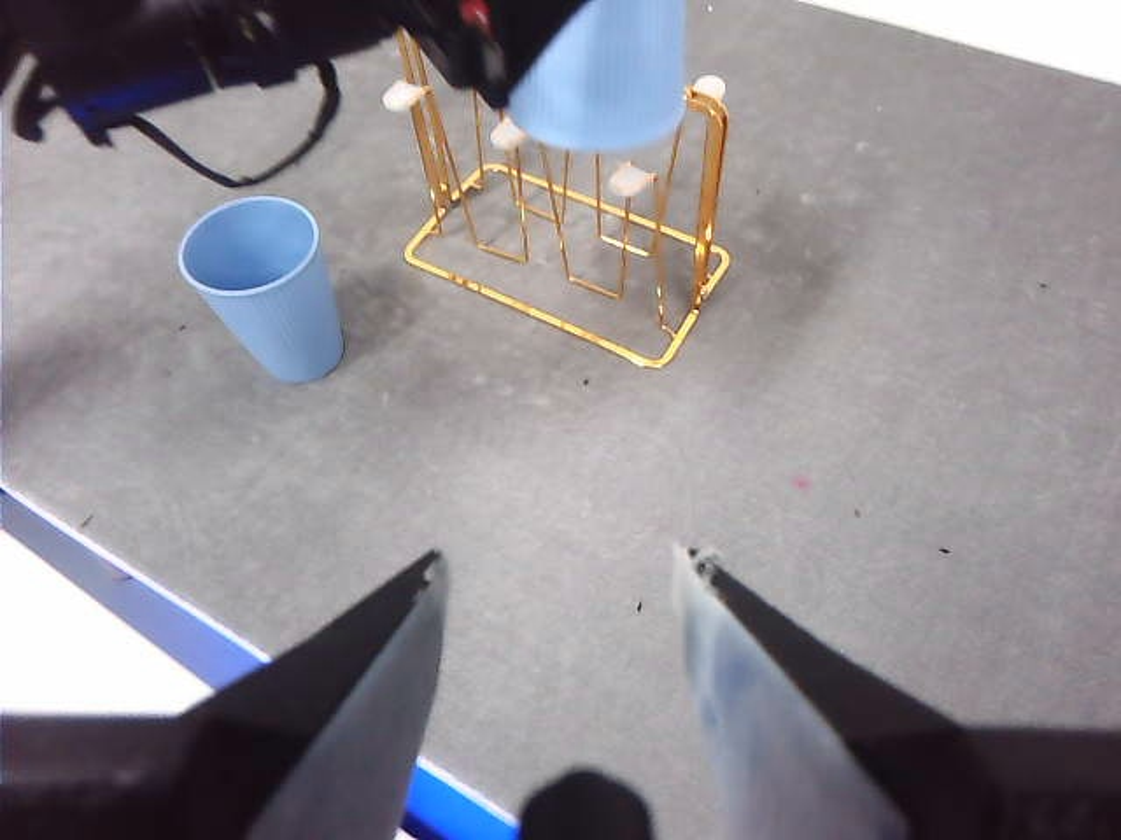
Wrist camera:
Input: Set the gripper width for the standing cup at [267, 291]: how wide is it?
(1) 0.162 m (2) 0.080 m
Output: (2) 0.080 m
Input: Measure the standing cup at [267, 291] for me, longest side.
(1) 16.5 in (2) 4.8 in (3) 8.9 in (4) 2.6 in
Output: (2) 4.8 in
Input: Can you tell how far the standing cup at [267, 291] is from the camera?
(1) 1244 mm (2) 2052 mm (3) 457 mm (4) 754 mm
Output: (3) 457 mm
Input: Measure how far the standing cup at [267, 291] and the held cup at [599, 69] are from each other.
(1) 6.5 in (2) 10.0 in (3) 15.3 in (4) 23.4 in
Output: (2) 10.0 in
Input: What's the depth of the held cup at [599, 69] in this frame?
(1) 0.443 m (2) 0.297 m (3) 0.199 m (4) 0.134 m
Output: (2) 0.297 m
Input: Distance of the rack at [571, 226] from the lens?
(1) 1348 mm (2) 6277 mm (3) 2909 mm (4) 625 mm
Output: (4) 625 mm
